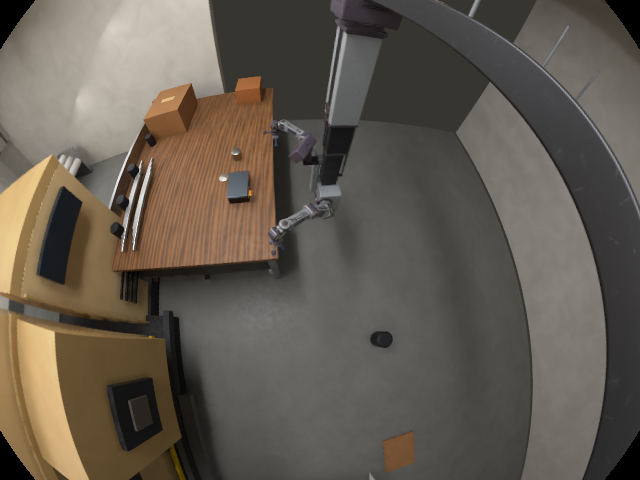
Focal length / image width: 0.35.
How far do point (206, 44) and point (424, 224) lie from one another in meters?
3.87

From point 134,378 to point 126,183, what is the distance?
6.347ft

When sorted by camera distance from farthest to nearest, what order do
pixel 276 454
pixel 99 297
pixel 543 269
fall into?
pixel 543 269
pixel 276 454
pixel 99 297

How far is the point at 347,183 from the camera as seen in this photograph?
3.03 meters

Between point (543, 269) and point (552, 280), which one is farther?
point (543, 269)

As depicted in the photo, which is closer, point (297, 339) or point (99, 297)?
point (99, 297)

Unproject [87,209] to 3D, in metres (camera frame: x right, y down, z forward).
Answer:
(-1.950, -0.256, 1.141)

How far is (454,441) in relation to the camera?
175.8 centimetres

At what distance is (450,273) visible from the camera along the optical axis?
2678 millimetres

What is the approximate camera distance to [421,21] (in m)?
0.24

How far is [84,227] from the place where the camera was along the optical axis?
1106mm

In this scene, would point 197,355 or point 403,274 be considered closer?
point 197,355

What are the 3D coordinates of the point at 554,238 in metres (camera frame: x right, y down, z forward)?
(3.502, -0.022, 2.031)

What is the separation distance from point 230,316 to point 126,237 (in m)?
1.37

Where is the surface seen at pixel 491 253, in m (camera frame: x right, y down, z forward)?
(2.764, 0.218, 2.878)

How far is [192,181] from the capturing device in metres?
1.85

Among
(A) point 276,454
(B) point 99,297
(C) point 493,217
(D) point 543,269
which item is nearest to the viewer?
(B) point 99,297

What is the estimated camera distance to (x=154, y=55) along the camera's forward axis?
1661mm

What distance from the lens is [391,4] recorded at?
0.30 meters

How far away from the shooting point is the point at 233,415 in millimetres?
1798

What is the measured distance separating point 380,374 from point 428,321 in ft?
2.86

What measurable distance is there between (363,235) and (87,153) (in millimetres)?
5526

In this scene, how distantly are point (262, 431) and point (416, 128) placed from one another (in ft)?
17.61
